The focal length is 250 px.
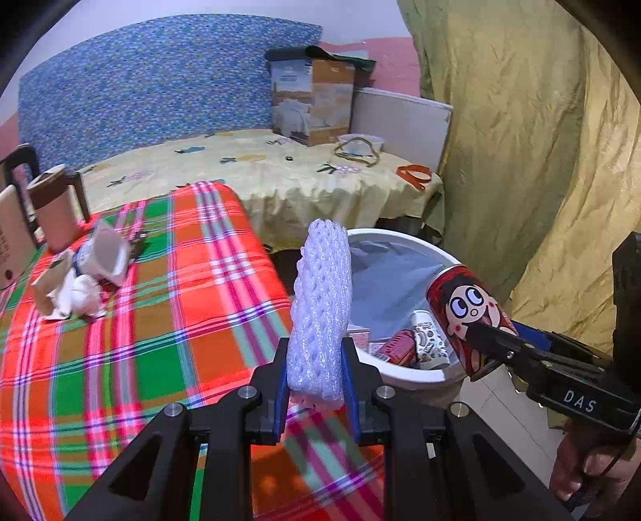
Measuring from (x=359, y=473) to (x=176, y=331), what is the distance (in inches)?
7.31

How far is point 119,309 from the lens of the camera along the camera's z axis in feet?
0.630

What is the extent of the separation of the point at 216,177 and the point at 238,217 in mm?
441

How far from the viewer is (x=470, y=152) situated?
739 mm

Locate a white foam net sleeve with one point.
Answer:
[321,308]

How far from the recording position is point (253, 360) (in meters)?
0.184

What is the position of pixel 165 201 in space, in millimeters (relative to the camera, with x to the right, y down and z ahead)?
(-273, -143, 366)

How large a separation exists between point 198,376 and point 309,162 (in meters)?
0.869

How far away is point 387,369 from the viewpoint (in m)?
0.184

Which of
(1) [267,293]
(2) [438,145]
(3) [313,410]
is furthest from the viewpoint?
(2) [438,145]

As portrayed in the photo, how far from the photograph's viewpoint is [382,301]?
37.8 cm

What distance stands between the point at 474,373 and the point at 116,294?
341 mm

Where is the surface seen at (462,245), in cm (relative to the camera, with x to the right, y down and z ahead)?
(61.0, -15.2, 90.9)

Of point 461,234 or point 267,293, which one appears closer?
point 267,293

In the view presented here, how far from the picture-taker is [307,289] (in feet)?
0.403

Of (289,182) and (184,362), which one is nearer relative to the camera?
(184,362)

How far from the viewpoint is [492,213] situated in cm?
73.5

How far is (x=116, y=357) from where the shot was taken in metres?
0.156
